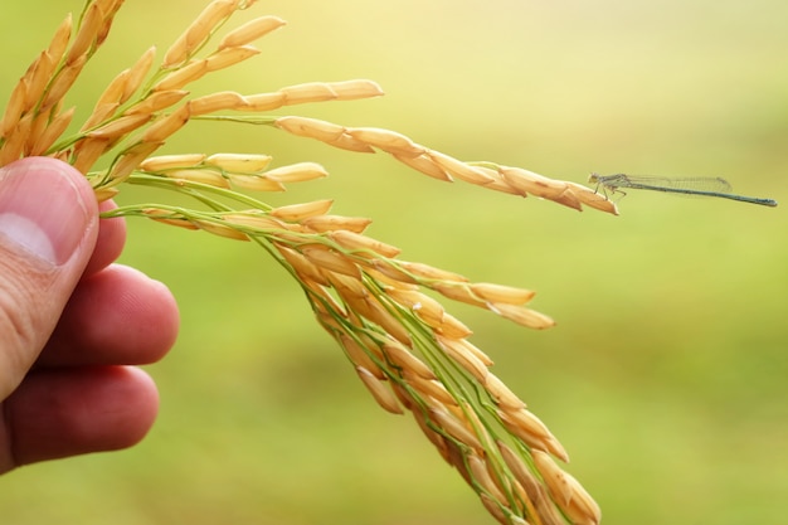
**Question:** Check the length of the dry rice seed seen at <387, 141>. Reply in plain English.
**Answer:** 0.010 m end to end.

**Question:** Checking: how far is the dry rice seed seen at <387, 141> from my camera right now? Reply in plain English.
**Answer:** About 0.177 m.

